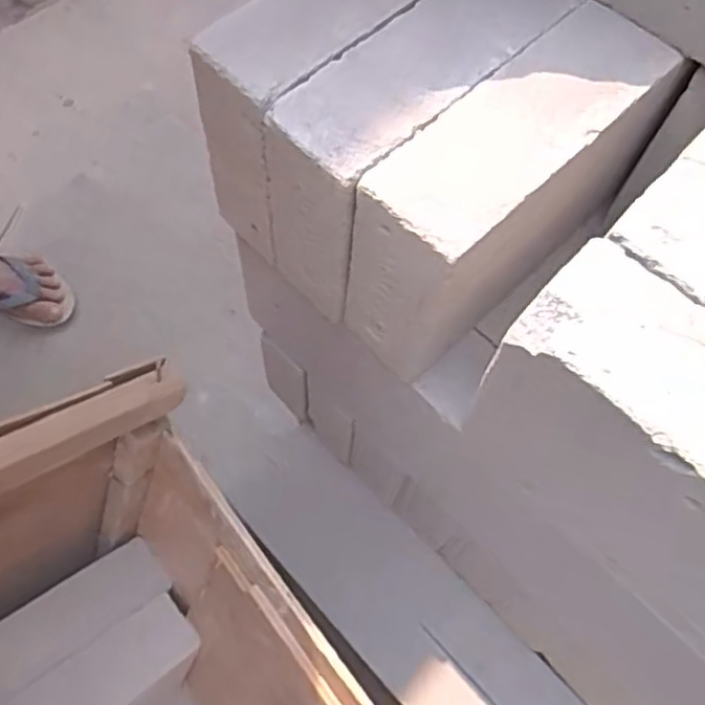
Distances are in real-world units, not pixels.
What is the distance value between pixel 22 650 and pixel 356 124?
66.9 cm

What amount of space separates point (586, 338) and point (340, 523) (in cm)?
62.5

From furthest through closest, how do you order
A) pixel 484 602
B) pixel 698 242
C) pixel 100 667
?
1. pixel 484 602
2. pixel 100 667
3. pixel 698 242

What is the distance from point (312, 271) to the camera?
0.541m

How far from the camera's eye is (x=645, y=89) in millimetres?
435

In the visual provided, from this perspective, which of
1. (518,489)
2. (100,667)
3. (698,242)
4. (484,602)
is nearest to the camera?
(698,242)

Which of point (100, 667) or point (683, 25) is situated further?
point (100, 667)

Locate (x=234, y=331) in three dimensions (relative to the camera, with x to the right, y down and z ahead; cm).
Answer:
(-21.3, -4.1, 128.3)

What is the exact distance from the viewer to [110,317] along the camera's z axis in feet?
4.285

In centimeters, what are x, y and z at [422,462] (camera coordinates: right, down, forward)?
(6.1, 9.5, 66.0)

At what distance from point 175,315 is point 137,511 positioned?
1.823 ft

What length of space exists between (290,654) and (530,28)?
1.758 feet

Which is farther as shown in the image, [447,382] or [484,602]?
[484,602]

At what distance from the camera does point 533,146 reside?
1.358 ft

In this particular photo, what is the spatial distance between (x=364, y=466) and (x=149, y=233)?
2.370 feet

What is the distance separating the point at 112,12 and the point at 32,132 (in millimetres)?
329

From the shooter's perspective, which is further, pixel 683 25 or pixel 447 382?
pixel 447 382

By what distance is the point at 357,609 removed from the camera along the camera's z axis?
0.900 metres

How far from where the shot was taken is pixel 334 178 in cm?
40.8

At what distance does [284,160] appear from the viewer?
43.9 cm

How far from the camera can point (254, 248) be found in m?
0.600

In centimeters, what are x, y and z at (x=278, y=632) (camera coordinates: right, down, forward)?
(-6.6, 23.8, 64.9)

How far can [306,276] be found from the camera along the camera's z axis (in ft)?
1.826
